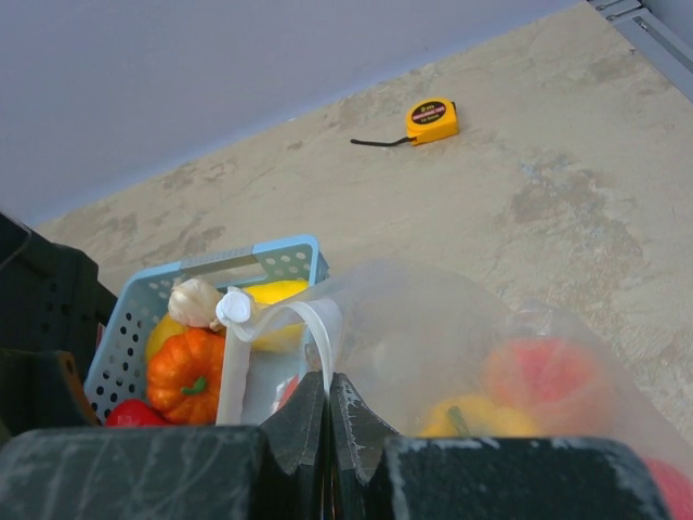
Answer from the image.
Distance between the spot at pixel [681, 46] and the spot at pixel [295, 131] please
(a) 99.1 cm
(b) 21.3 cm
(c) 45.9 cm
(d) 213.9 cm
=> c
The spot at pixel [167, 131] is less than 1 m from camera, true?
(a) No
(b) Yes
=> b
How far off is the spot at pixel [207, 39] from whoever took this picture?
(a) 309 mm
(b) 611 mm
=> b
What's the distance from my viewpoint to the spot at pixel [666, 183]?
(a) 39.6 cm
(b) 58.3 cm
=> a
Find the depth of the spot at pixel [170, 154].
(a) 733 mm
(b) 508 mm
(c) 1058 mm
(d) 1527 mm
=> a
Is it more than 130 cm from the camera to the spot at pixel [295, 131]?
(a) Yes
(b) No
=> b
